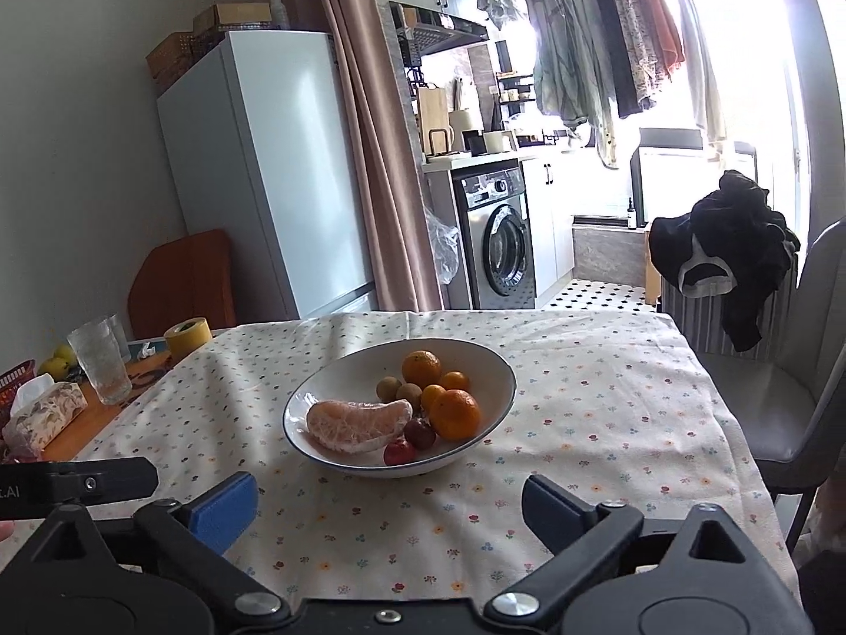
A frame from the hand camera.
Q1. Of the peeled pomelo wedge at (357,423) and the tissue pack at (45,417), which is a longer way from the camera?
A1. tissue pack

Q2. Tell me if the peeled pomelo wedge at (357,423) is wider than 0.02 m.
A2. yes

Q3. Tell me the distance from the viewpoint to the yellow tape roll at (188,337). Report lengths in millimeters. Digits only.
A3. 661

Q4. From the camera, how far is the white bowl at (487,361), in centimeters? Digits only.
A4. 40.5

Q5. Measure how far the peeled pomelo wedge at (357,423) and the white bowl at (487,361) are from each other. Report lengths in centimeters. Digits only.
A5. 13.7

